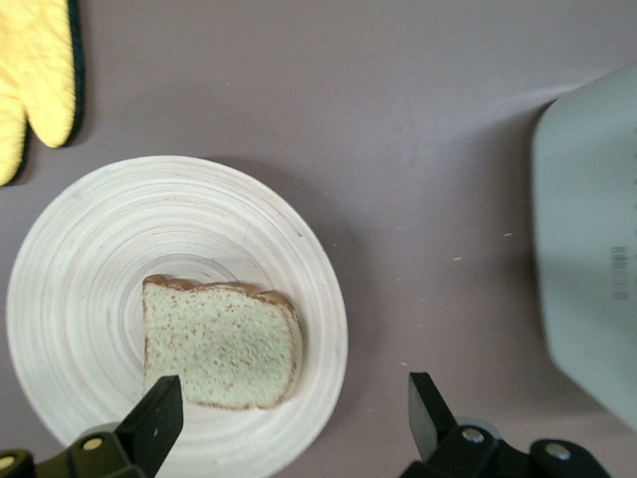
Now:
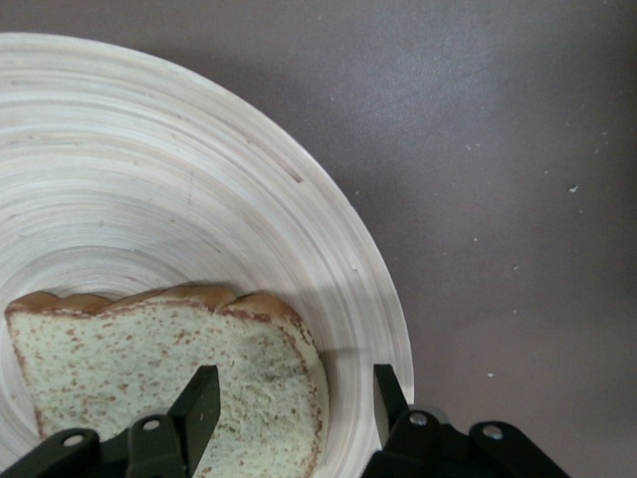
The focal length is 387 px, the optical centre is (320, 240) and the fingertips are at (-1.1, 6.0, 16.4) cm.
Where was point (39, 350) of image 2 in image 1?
[155, 304]
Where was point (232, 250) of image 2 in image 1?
[262, 266]
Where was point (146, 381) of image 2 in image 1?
[207, 330]
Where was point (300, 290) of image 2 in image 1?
[294, 291]
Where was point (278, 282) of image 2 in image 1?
[283, 286]
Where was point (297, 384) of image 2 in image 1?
[286, 341]
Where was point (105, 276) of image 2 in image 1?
[192, 271]
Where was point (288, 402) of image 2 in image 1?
[279, 350]
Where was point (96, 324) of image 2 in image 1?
[187, 294]
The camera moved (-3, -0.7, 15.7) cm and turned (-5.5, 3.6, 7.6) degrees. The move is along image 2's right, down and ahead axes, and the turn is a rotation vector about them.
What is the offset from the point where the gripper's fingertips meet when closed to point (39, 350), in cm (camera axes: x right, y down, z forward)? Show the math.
Same point in image 1: (155, 304)
Lens distortion: small
Corrected for the turn = (155, 304) rotated by (5.5, -3.6, -7.6) degrees = (136, 291)
Parallax in x = 136 − 39 = 97 px
Pixels from centre = 136 − 320 = -184 px
Depth = (focal length × move right − pixels from centre × move ahead) / parallax = (387 × (-3) − (-184) × 15.7) / 97 = (-1161 − (-2888.8)) / 97 = 1727.8 / 97 = 17.8 cm
Right of the camera ≈ -13.1 cm
Down from the camera ≈ 5.1 cm
From the fingertips = (right, down, depth) − fingertips = (-13.1, 5.1, 17.8) − (-1.1, 6.0, 16.4) = (-12.0, -0.9, 1.4) cm
If I closed now, would that point be between the fingertips? no
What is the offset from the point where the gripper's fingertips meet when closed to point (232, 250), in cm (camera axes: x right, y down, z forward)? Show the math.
Same point in image 1: (262, 266)
Lens distortion: small, but there's too little parallax to triangulate reliably
Depth ≈ 17.5 cm
Right of the camera = (x − centre x) × depth / focal length = (232 − 320) × 17.5 / 387 = -4.0 cm
Down from the camera = (y − centre y) × depth / focal length = (250 − 240) × 17.5 / 387 = 0.5 cm
From the fingertips = (right, down, depth) − fingertips = (-4.0, 0.5, 17.5) − (-1.1, 6.0, 16.4) = (-2.9, -5.5, 1.1) cm
If I closed now, would that point be between the fingertips? no
